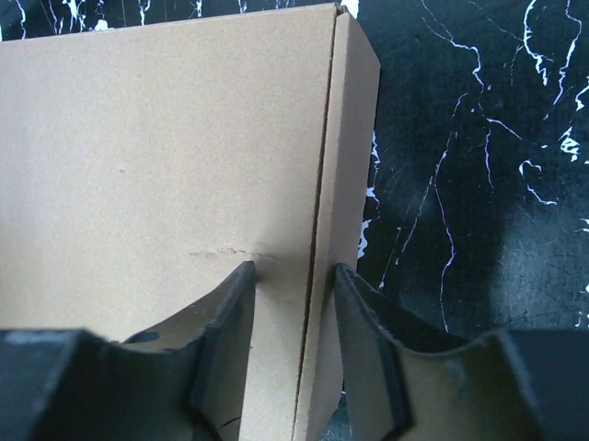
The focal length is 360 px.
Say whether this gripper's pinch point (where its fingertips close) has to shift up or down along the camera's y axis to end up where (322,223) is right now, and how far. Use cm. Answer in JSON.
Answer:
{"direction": "up", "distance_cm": 2.0}

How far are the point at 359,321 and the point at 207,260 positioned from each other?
8.8cm

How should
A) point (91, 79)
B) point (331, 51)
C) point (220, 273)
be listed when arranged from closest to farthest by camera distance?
point (331, 51), point (220, 273), point (91, 79)

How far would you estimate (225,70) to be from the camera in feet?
0.481

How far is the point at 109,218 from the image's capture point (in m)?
0.180

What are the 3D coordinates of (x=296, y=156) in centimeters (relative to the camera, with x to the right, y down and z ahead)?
(-0.1, -2.6, 13.7)

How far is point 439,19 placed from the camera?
0.170 m

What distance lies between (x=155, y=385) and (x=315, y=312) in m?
0.094

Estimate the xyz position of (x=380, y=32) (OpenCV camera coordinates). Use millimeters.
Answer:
(42, -97, 181)

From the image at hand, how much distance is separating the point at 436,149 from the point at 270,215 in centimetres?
9.0

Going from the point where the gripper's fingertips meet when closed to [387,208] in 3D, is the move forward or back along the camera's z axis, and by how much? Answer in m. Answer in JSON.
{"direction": "forward", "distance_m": 0.037}

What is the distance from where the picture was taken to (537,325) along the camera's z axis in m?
0.162

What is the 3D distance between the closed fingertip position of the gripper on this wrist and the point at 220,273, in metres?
0.033

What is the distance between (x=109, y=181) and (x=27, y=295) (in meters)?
0.100

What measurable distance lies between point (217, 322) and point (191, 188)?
0.086 metres

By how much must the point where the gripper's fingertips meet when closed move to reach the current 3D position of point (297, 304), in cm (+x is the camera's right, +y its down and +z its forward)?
(0.2, 1.2, -0.8)

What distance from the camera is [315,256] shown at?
0.138m

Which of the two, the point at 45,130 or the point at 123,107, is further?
the point at 45,130

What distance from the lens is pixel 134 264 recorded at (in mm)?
175

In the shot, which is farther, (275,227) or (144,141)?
(144,141)

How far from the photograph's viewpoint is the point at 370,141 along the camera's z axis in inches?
7.17

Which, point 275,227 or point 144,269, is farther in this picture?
point 144,269

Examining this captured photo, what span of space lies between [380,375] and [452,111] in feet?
0.472

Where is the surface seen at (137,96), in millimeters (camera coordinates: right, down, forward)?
(-75, -60, 166)

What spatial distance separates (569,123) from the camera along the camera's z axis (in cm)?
15.2

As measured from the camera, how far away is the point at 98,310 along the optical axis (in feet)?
0.615

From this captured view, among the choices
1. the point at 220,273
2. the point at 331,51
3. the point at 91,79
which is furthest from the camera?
the point at 91,79
